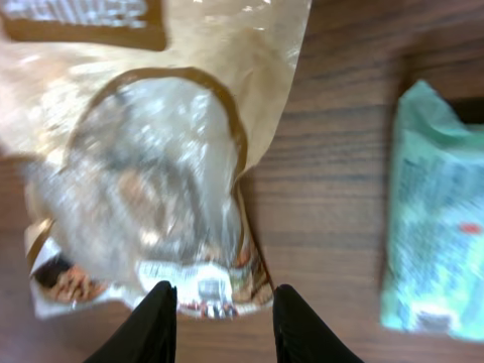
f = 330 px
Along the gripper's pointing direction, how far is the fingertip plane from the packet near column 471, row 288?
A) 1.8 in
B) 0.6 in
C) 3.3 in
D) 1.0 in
D) 1.0 in

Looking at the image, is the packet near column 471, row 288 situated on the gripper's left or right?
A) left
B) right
B) right

